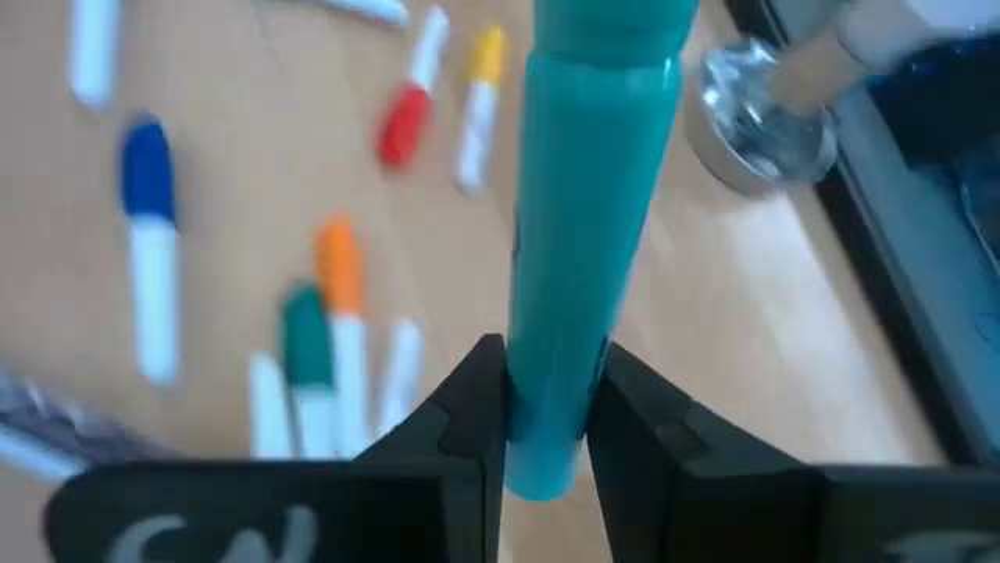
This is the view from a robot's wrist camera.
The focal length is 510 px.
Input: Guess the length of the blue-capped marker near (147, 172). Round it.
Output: 0.09 m
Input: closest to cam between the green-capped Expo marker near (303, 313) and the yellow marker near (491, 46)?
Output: The green-capped Expo marker
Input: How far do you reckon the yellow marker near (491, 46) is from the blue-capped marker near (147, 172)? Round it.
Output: 0.16 m
